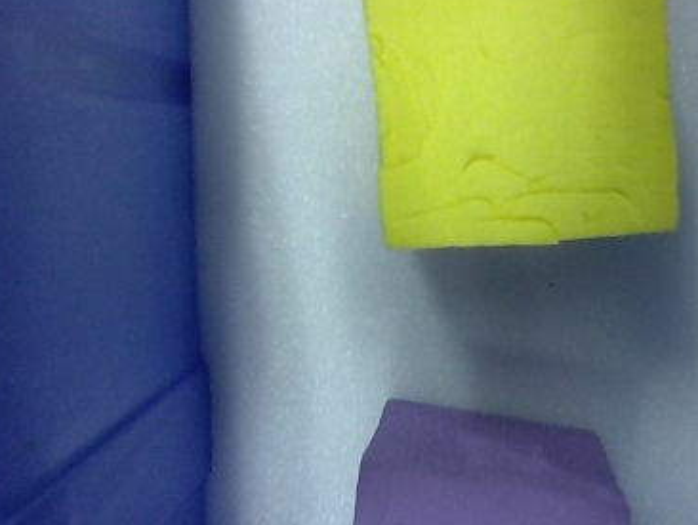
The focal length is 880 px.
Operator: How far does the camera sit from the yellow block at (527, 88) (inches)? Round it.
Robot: Roughly 7 in.
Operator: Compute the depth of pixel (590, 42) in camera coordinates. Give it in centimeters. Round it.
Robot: Roughly 17 cm.
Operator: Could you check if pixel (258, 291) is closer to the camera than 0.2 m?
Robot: No.
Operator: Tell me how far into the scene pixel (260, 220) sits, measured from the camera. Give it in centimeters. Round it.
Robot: Roughly 25 cm.
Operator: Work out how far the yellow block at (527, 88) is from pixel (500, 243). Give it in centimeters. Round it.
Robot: Roughly 3 cm.
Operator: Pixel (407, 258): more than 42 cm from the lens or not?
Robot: No.
